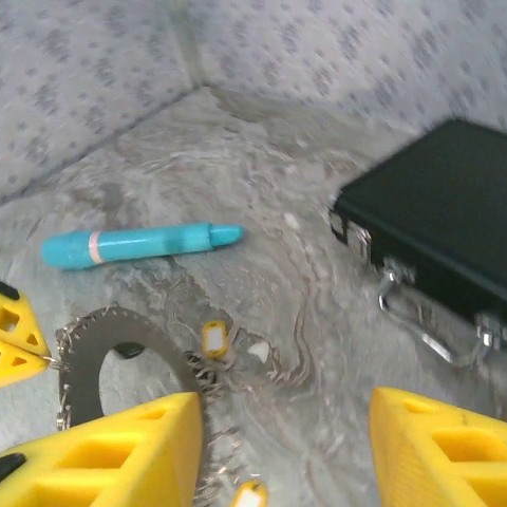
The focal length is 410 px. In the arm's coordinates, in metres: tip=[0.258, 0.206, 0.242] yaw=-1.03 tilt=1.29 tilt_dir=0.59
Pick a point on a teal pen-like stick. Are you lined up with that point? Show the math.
Teal pen-like stick: at (143, 243)
Where the gripper would land if lowered vertically: below the image
Error right in the image ≈ -0.191 m
Error up in the image ≈ 0.312 m
Image right, in the arm's axes = (cos(yaw), sin(yaw)) = (cos(-1.03), sin(-1.03)) = (0.515, -0.857)
Image up, in the arm's axes = (-sin(yaw), cos(yaw)) = (0.857, 0.515)
Move = error right × image right + error up × image up = -0.191 × (0.515, -0.857) + 0.312 × (0.857, 0.515) = (0.169, 0.324) m
New position = tip + move = (0.258, 0.206) + (0.169, 0.324) = (0.427, 0.530) m
Distance to move = √(0.169² + 0.324²) = 0.365 m
Lined up (within 0.02 m)? 0.365 ≥ 0.02, so no
